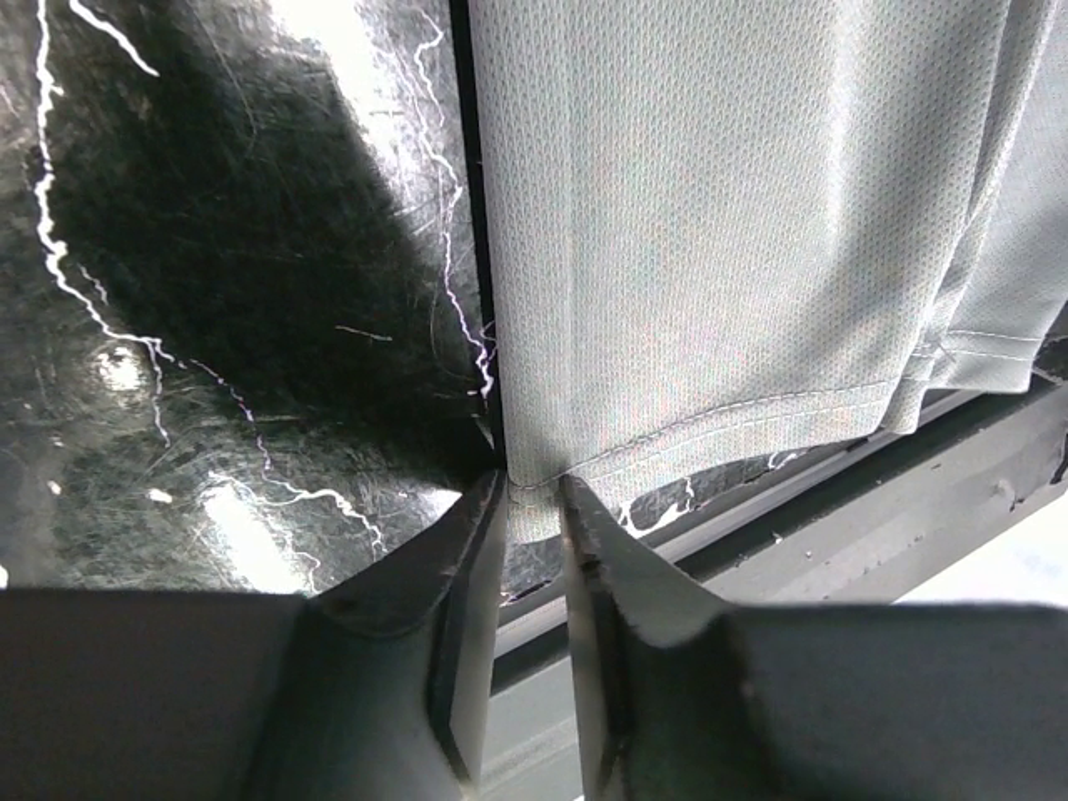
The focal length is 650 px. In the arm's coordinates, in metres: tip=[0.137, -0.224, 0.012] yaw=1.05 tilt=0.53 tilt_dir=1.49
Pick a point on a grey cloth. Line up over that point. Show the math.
Grey cloth: at (776, 217)
Spot straight below the gripper: (528, 490)
Gap right in the image ≈ 0.058 m
Gap up in the image ≈ 0.056 m
Image right, in the arm's axes = (cos(yaw), sin(yaw)) = (cos(1.05), sin(1.05)) = (0.498, 0.867)
Image up, in the arm's axes = (-sin(yaw), cos(yaw)) = (-0.867, 0.498)
Move = gap right · image right + gap up · image up = 0.058 · (0.498, 0.867) + 0.056 · (-0.867, 0.498) = (-0.020, 0.078) m
Goal = tip + move = (0.137, -0.224) + (-0.020, 0.078) = (0.117, -0.146) m
Distance to move = √((-0.020)² + 0.078²) = 0.081 m
Lined up before moving (within 0.02 m)? 0.081 ≥ 0.02, so no
